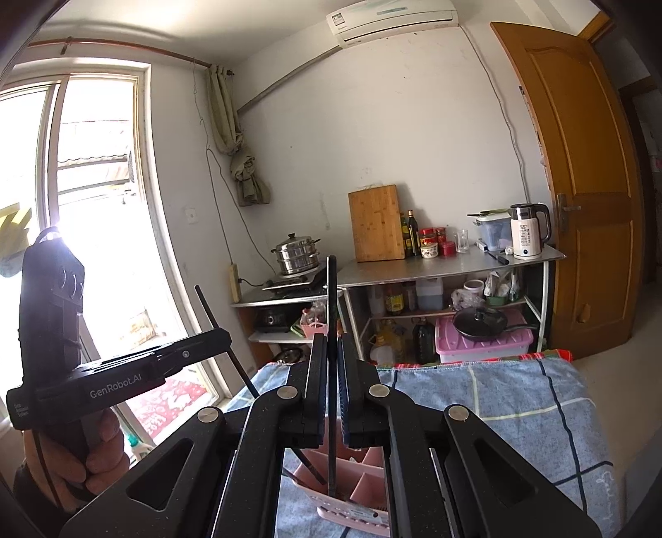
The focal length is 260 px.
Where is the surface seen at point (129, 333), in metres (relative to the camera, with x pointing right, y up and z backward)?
(-3.037, -0.843, -2.934)

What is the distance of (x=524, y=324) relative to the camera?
1.027 metres

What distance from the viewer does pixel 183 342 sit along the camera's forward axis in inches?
5.70

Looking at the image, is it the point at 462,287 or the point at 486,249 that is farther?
the point at 462,287

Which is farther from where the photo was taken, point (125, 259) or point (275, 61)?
point (125, 259)

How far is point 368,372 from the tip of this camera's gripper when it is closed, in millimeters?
40

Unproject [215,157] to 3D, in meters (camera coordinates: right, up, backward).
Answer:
(-0.759, 0.803, -1.442)

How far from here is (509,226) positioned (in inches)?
40.63

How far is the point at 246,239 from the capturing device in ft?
5.508

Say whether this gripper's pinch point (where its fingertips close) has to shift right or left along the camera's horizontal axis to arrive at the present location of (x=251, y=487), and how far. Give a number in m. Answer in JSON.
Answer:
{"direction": "left", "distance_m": 0.019}

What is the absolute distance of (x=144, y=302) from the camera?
321.8 centimetres

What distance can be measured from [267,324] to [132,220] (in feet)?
8.982

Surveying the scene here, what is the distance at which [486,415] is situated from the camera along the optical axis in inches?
13.08

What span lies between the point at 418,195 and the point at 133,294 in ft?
12.260

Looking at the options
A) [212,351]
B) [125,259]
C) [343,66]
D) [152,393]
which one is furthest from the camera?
[125,259]

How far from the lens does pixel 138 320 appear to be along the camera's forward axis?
122.92 inches

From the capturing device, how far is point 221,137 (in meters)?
1.421

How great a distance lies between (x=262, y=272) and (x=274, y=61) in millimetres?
1646

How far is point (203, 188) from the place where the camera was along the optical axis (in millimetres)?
1366

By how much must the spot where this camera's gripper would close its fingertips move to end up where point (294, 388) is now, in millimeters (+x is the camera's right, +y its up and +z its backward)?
(-13, -2, 46)

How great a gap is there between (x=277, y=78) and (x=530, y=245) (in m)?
1.905

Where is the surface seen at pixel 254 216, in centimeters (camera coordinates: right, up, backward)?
(-54.7, 44.8, -177.1)

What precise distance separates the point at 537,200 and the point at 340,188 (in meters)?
1.282

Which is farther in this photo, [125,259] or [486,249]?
[125,259]

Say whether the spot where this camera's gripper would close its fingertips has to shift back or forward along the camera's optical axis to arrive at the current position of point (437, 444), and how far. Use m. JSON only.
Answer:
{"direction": "back", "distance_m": 0.068}

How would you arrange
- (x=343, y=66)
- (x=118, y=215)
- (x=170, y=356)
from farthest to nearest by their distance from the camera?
1. (x=118, y=215)
2. (x=343, y=66)
3. (x=170, y=356)

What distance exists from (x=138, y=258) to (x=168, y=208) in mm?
2423
